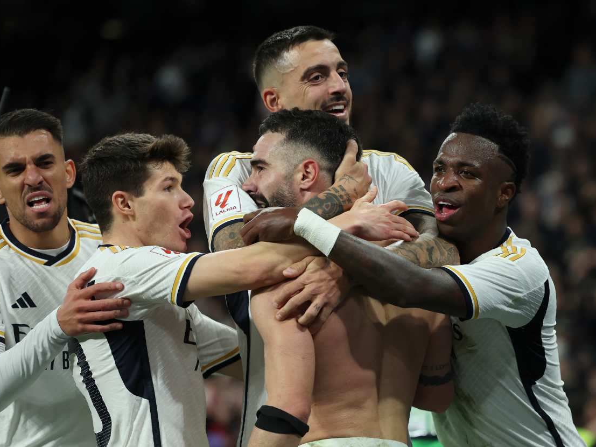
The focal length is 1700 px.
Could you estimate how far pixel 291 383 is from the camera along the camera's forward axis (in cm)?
594

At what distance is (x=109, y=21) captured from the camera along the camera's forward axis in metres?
30.7

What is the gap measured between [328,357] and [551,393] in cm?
146

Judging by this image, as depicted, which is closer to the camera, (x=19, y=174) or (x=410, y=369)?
(x=410, y=369)

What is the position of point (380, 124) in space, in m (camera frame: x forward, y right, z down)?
(24.10, 1.17, -1.40)

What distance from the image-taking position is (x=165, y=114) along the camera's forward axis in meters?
27.4

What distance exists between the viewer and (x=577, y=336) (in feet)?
58.9

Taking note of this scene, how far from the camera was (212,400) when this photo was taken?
727 inches

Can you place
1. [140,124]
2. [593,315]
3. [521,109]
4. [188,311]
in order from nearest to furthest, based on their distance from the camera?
[188,311], [593,315], [521,109], [140,124]

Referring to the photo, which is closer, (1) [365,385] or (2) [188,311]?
(1) [365,385]

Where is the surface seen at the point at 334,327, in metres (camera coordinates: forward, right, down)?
(6.38, 0.14, 0.39)

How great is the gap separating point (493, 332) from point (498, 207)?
555mm

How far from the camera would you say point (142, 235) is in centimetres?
736

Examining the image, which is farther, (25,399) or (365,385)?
(25,399)

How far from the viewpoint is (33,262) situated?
8.59 m

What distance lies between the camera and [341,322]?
6.42 metres

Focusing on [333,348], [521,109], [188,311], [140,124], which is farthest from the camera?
[140,124]

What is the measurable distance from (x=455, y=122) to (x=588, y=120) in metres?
14.0

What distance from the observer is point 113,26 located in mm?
30672

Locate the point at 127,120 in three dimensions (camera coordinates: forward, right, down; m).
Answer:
(27.31, -2.74, -1.66)

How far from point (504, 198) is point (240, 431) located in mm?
1523

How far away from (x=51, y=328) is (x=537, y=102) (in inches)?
655

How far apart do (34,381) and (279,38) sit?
2.69m
